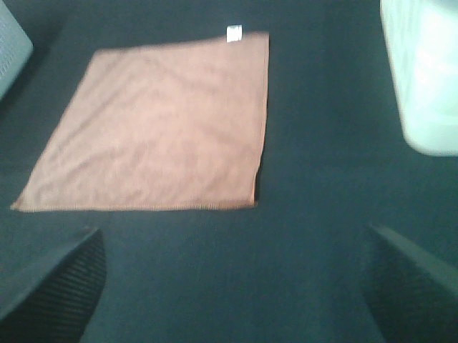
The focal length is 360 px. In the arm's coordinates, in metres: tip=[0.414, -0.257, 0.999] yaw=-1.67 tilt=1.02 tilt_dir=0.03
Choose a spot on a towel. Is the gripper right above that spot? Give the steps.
Towel: at (159, 130)
Spot straight below the gripper: below the picture
Gap right in the picture ≈ -0.142 m
Gap up in the picture ≈ 0.292 m
Picture right, in the arm's axes = (cos(yaw), sin(yaw)) = (cos(-1.67), sin(-1.67)) = (-0.099, -0.995)
Picture up, in the arm's axes = (-sin(yaw), cos(yaw)) = (0.995, -0.099)
Move = gap right × picture right + gap up × picture up = -0.142 × (-0.099, -0.995) + 0.292 × (0.995, -0.099) = (0.305, 0.112) m
Target = tip + move = (0.414, -0.257) + (0.305, 0.112) = (0.719, -0.145) m
Distance to move = √(0.305² + 0.112²) = 0.325 m
Lined up (within 0.02 m)? 0.325 ≥ 0.02, so no
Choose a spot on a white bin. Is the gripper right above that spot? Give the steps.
White bin: at (420, 28)
Spot straight below the gripper: below the picture
Gap right in the picture ≈ 0.151 m
Gap up in the picture ≈ 0.226 m
Picture right, in the arm's axes = (cos(yaw), sin(yaw)) = (cos(-1.67), sin(-1.67)) = (-0.099, -0.995)
Picture up, in the arm's axes = (-sin(yaw), cos(yaw)) = (0.995, -0.099)
Move = gap right × picture right + gap up × picture up = 0.151 × (-0.099, -0.995) + 0.226 × (0.995, -0.099) = (0.210, -0.173) m
Target = tip + move = (0.414, -0.257) + (0.210, -0.173) = (0.624, -0.430) m
Distance to move = √(0.210² + (-0.173)²) = 0.272 m
Lined up (within 0.02 m)? 0.272 ≥ 0.02, so no
